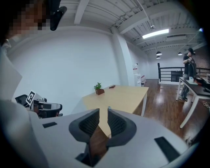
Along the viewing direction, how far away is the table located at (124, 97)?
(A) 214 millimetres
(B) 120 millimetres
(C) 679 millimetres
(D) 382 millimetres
(C) 679 millimetres

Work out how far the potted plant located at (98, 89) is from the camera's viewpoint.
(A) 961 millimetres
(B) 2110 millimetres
(A) 961 millimetres

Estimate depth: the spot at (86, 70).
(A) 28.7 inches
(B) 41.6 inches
(B) 41.6 inches

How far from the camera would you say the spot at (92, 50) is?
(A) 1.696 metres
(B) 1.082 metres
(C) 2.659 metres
(B) 1.082 metres

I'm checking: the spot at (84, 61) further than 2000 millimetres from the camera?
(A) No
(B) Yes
(A) No

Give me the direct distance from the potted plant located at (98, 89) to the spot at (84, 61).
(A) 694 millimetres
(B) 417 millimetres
(A) 694 millimetres

